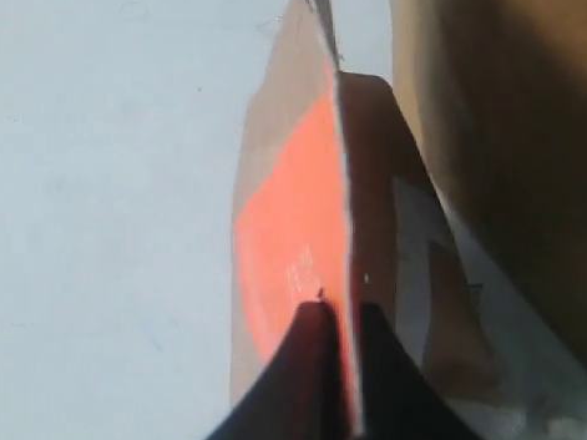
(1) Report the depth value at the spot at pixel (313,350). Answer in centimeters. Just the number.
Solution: 9.7
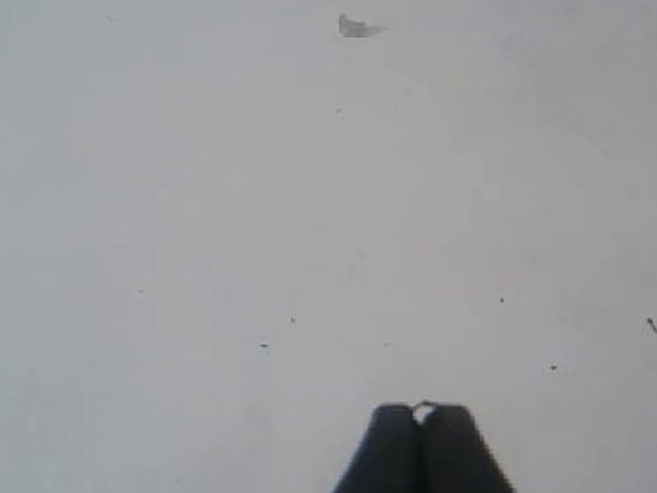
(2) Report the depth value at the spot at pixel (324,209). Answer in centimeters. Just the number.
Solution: 39.3
